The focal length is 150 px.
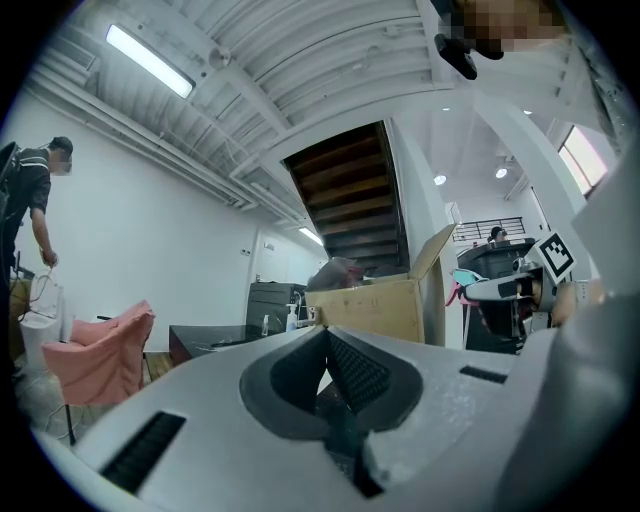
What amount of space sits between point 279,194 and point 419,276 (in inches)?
99.75

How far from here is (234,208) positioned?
94.50 inches

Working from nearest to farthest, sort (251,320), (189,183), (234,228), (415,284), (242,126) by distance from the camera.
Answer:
(415,284), (251,320), (242,126), (189,183), (234,228)

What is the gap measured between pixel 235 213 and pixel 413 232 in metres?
2.734

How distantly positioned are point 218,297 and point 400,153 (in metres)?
3.041

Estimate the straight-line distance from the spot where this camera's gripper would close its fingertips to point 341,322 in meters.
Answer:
0.567

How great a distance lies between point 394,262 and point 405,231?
0.635m

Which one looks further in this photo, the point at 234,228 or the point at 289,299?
the point at 234,228

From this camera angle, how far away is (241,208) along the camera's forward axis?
2.455 meters

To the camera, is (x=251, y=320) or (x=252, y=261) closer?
(x=251, y=320)

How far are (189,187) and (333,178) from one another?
2.086 meters

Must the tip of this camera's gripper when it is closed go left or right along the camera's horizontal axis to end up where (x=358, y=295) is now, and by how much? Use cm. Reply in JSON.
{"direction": "right", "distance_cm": 13.9}

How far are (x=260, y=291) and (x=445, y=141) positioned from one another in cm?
296.2

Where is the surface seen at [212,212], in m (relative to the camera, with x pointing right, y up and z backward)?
(-1.736, 0.647, -2.033)

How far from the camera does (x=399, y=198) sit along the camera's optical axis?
1.830 meters

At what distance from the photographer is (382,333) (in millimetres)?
522

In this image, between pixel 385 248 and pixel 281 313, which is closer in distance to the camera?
pixel 281 313

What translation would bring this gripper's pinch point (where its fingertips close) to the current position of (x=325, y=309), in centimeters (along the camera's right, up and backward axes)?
(0.5, -20.4, -55.7)

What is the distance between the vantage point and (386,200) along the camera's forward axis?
1.841 meters

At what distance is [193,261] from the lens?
174.8 cm

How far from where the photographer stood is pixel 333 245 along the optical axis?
2.531m

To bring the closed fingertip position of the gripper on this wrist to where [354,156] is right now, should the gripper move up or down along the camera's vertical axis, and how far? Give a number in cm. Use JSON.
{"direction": "up", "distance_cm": 123.2}

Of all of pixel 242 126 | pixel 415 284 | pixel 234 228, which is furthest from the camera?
pixel 234 228

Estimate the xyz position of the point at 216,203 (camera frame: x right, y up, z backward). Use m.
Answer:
(-1.717, 0.810, -2.088)

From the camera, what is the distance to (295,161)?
1.859 m

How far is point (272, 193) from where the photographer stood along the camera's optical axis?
2307mm

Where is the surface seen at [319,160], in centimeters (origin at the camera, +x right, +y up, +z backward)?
(-3.9, 116.4, -171.5)
